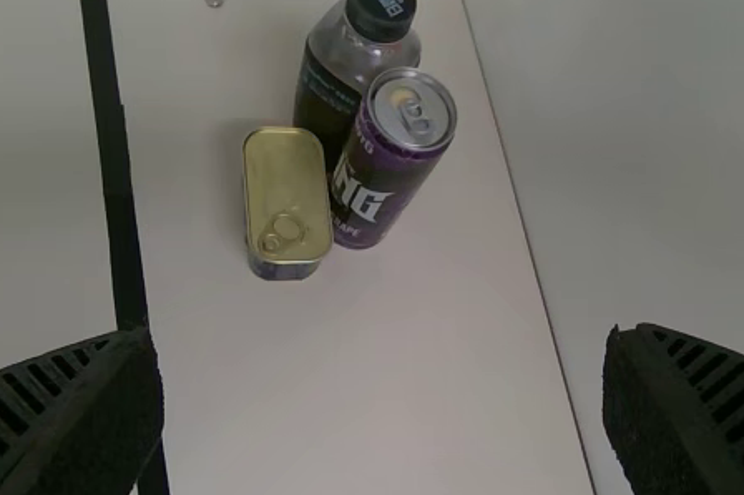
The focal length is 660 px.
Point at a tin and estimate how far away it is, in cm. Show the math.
Position in the image: (288, 196)
Edges: (282, 127), (291, 280)
Size in pixels = √((291 − 282)² + (280 − 127)²) = 153 px
Actual size ≈ 10.6 cm
Depth = focal length × actual size ÷ size in pixels = 660 × 10.6 ÷ 153 = 45.7 cm
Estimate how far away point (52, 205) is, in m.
0.438
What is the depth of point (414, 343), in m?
0.495
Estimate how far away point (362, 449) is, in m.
0.458
